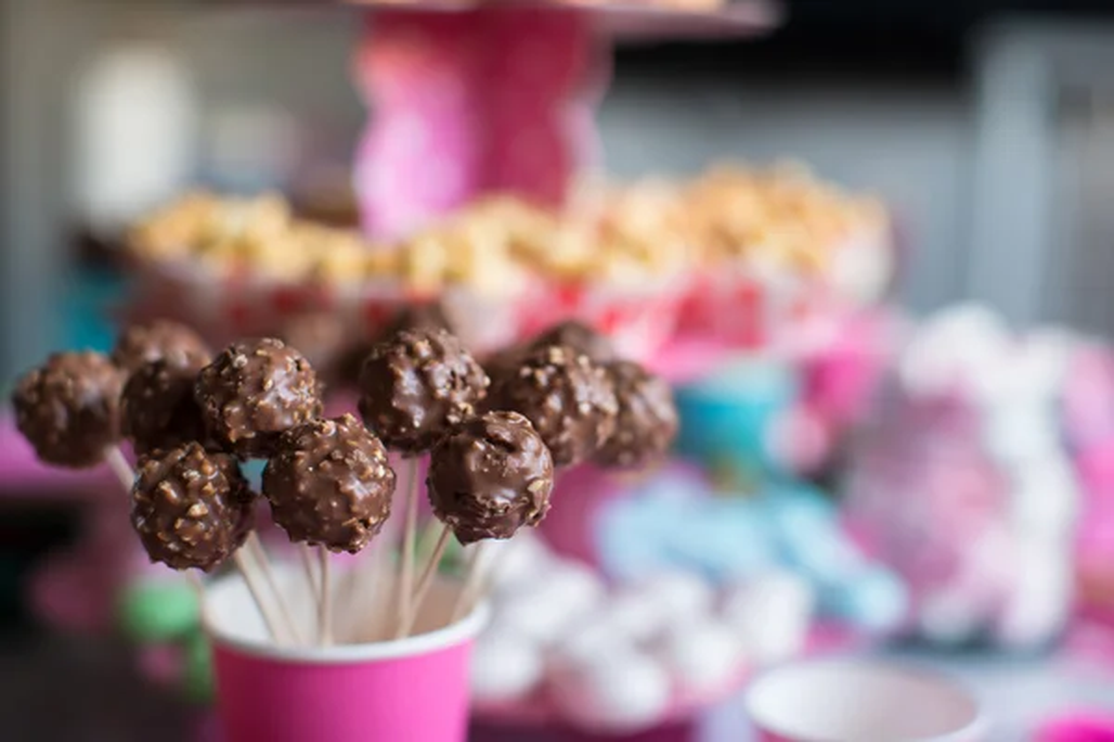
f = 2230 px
How far from the camera would you say the white marshmallow at pixel (611, 690) is? Round it. Write numbers in words.
=> Eighty-five centimetres.
Give me the depth of the chocolate cake pop at pixel (329, 485). Round it. Write numbers in words.
=> Sixty-five centimetres.
Ranking the point at (563, 147) and the point at (314, 490) by distance from the camera, which comes out farther?
=> The point at (563, 147).
From the camera, how far is the point at (498, 158)? Round it. Write numbers in words.
=> One hundred eighteen centimetres.
